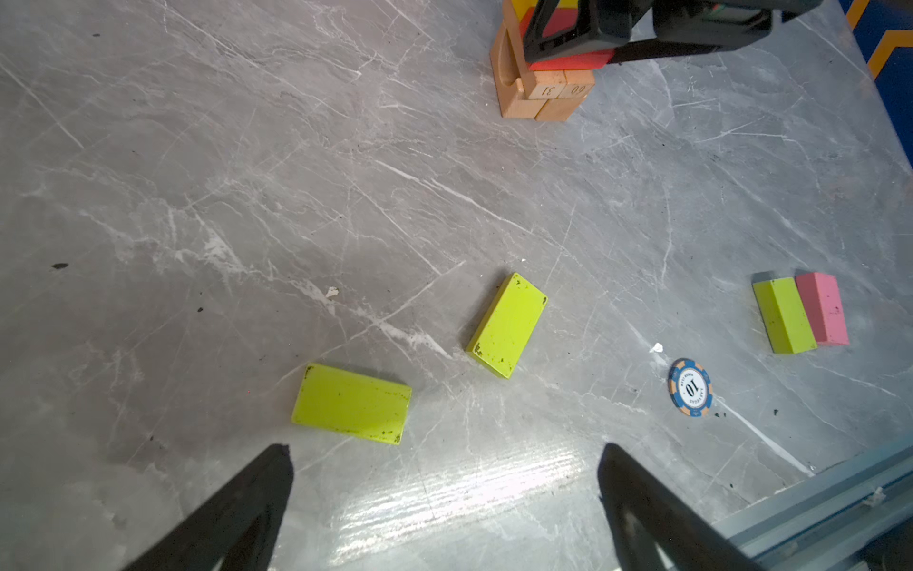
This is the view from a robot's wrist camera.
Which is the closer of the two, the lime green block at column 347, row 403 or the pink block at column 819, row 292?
The lime green block.
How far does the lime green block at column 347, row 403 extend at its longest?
~6.0 cm.
